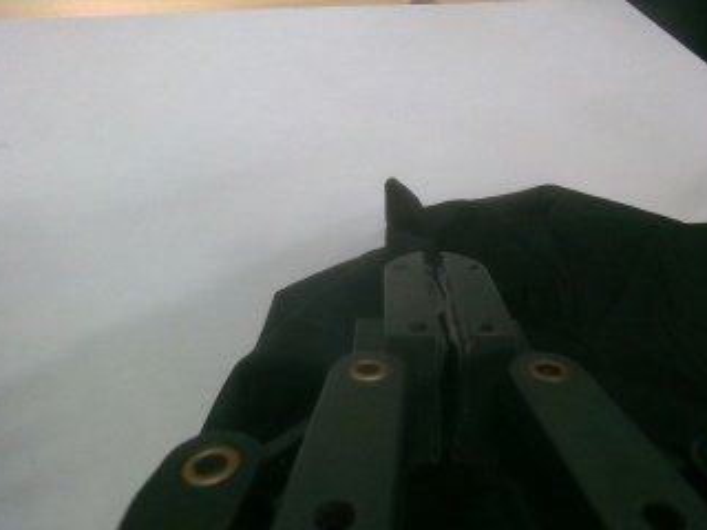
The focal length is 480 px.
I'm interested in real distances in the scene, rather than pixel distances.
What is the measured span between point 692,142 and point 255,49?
0.333m

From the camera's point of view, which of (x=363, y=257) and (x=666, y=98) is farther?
(x=666, y=98)

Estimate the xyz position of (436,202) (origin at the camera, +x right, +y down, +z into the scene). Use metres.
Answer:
(0.043, -0.033, 0.246)

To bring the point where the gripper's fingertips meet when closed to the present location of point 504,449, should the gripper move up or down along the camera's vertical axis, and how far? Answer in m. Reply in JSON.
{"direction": "down", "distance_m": 0.021}

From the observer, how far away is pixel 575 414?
2.37 inches

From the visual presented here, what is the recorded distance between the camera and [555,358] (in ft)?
0.237

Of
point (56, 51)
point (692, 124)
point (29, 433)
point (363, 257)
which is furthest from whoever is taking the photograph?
point (692, 124)

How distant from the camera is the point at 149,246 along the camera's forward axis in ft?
0.632

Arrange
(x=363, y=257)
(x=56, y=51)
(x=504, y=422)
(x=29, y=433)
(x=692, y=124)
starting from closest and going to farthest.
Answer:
(x=504, y=422), (x=29, y=433), (x=363, y=257), (x=56, y=51), (x=692, y=124)

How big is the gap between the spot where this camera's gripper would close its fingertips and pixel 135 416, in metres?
0.104

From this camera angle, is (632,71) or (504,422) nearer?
(504,422)

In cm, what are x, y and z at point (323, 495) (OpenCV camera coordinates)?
(-0.3, 2.4, 5.0)

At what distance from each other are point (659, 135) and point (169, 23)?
34.9cm

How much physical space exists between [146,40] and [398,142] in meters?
0.147

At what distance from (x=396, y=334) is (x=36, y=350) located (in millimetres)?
137

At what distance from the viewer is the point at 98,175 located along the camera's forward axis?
8.13 inches

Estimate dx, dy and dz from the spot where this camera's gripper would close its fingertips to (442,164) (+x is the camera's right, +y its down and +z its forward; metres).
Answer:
(0.033, -0.064, 0.154)

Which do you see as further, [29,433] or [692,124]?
[692,124]

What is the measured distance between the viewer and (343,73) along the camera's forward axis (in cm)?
29.3

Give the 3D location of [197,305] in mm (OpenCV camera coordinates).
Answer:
(-58, 15, 182)

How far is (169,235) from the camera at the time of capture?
7.79 inches

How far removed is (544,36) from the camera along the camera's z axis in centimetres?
40.2

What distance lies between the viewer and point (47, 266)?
0.178m

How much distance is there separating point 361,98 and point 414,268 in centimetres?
19.9

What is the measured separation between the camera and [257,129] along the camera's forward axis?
247 millimetres

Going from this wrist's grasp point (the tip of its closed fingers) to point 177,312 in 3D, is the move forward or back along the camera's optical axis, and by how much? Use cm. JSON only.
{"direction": "forward", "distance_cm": 6.7}

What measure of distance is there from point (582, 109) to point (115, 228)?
31.8 centimetres
